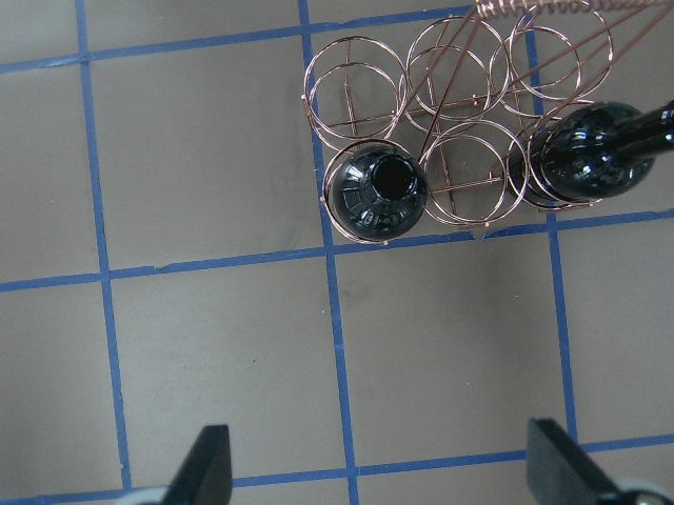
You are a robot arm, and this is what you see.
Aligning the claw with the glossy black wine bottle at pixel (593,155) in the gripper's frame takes 6.6in to the right and 4.3in up.
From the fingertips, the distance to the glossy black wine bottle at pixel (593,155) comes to 11.1in.
